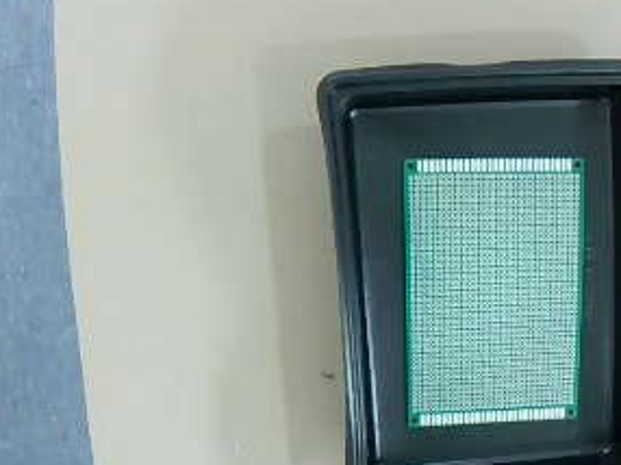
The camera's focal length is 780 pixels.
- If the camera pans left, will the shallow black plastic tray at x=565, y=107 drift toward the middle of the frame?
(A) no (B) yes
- A
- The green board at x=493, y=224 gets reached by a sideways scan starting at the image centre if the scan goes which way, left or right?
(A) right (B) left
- A
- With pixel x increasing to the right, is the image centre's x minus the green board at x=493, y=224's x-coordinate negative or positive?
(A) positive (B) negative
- B
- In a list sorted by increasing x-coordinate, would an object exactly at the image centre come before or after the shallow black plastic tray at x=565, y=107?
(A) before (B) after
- A
